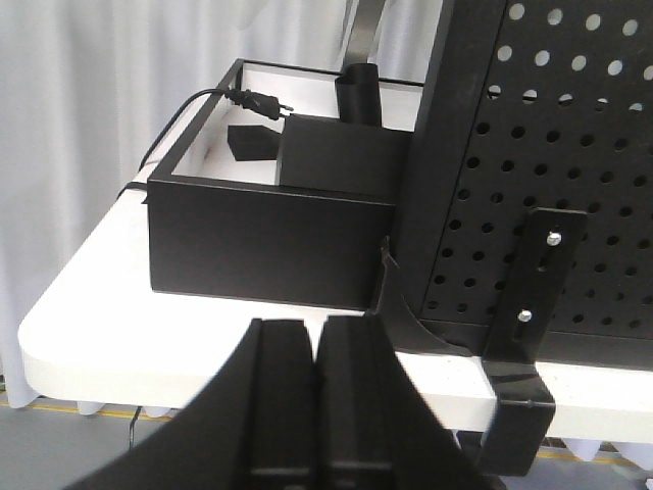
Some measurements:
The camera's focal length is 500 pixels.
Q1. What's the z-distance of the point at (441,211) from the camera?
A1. Roughly 23.8 cm.

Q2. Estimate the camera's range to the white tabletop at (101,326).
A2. Estimated at 26.6 cm.

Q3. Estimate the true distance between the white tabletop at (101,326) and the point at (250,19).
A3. ~74.6 cm

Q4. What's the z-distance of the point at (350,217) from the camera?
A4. That's 27.3 cm.

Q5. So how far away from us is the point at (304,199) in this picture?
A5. Estimated at 26.8 cm.

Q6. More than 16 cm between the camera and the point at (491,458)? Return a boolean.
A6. true

